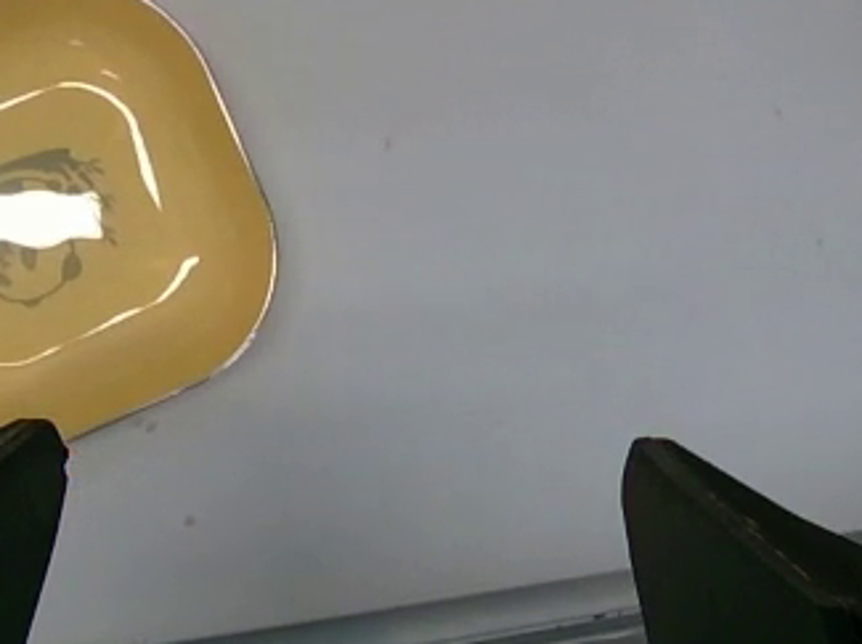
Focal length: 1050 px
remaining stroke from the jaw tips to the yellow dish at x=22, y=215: 18.0 cm
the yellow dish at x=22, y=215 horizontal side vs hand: left
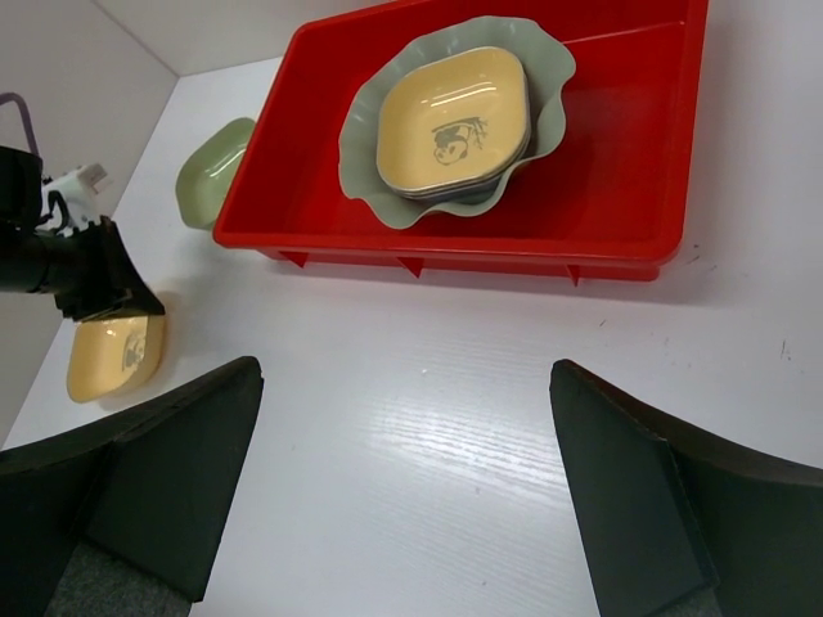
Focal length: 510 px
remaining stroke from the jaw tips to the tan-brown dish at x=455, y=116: 38.1 cm
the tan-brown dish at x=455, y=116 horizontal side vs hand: right
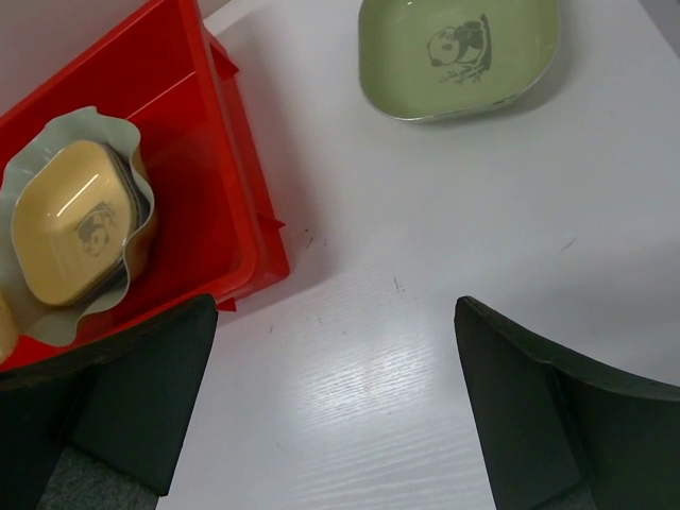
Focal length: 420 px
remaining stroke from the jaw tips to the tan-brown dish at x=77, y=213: 23.0 cm
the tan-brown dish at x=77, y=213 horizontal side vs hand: left
